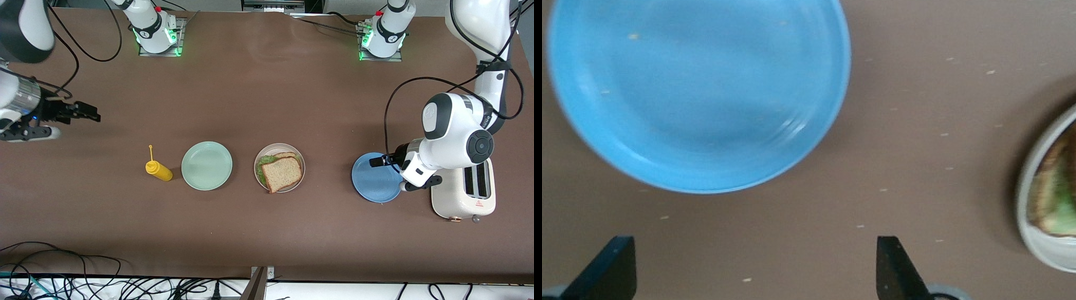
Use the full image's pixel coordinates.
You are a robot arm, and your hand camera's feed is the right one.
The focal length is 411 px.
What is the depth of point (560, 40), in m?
0.263
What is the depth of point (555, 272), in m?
0.345
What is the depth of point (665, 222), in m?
0.343
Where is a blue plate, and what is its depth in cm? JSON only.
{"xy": [697, 48], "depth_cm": 29.2}
